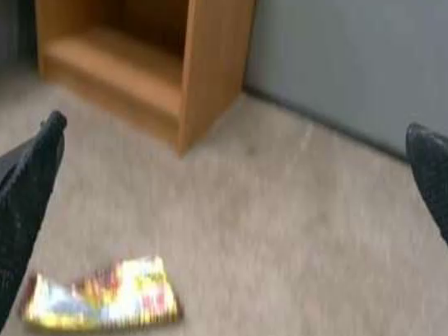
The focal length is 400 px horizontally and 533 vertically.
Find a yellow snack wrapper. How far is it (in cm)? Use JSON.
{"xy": [100, 296], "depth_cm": 50.5}
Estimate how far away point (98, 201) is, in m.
0.657
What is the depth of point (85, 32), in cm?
97.1
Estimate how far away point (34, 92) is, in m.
0.879
